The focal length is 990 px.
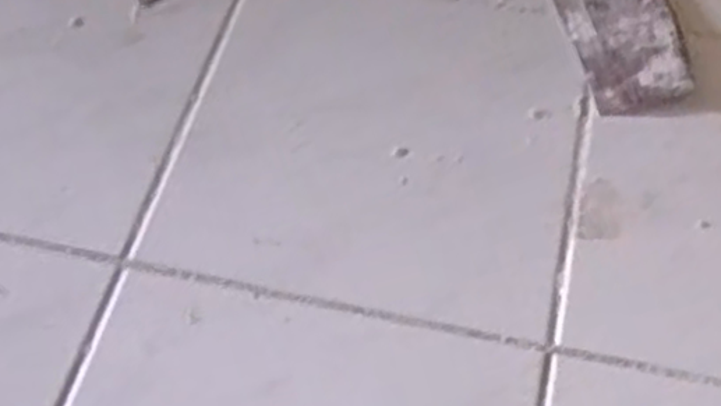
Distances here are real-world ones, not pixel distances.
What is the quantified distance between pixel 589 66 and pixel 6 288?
18.38 inches

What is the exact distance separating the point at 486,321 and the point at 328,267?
11.5 cm

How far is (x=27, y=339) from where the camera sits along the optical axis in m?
0.68

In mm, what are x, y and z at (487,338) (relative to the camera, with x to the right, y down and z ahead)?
(84, 89, 662)

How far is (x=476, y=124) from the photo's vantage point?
757 mm

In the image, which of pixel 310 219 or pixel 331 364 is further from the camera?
pixel 310 219

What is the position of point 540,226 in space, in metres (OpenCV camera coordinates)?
(0.128, 0.017, 0.707)

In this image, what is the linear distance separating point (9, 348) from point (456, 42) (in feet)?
1.34

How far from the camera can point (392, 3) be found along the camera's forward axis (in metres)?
0.83

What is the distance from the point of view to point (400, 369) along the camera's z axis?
651 mm

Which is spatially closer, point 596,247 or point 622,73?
point 596,247

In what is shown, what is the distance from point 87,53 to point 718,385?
1.798 feet

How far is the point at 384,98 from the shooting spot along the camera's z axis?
775mm

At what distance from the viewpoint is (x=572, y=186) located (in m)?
0.72

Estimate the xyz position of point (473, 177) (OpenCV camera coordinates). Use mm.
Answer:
(83, -19, 731)

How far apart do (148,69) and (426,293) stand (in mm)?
306

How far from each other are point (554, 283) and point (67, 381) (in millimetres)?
332

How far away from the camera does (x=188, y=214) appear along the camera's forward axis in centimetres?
73.0

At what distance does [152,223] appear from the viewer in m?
0.73

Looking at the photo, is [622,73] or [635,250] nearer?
[635,250]

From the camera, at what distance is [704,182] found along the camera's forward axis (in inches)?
28.40
